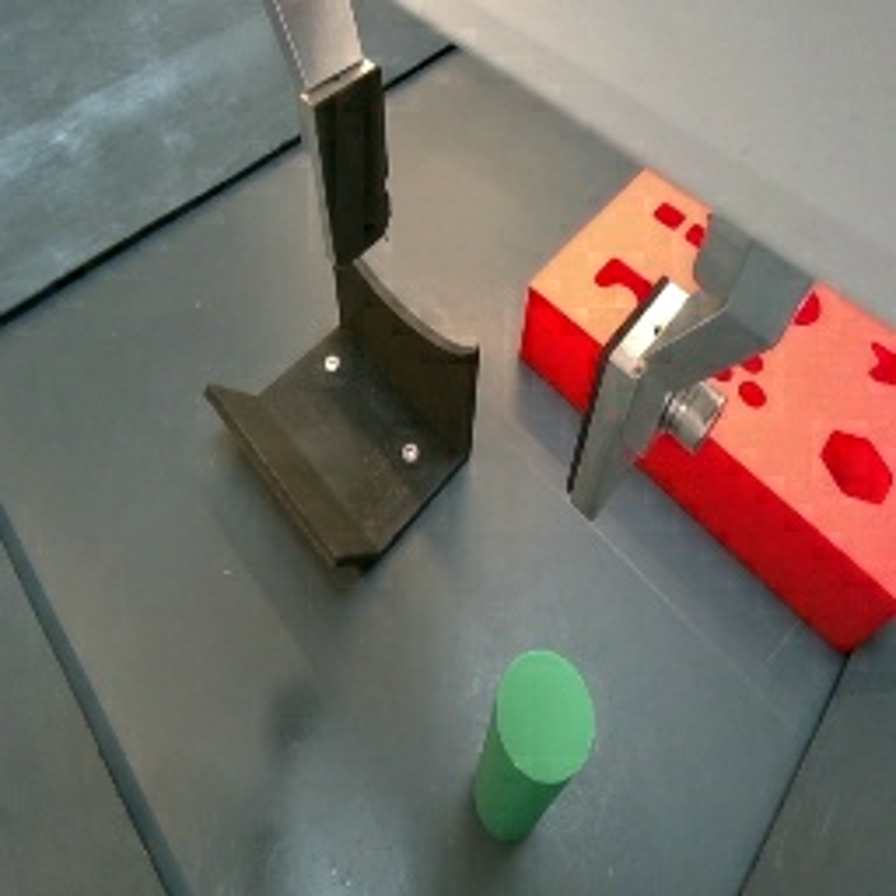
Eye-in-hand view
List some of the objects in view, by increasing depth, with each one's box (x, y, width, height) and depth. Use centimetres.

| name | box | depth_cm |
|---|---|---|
| green cylinder | [472, 651, 123, 189] | 17.7 |
| red shape sorter box | [522, 172, 374, 479] | 28.3 |
| black plastic holder | [206, 262, 274, 305] | 34.7 |

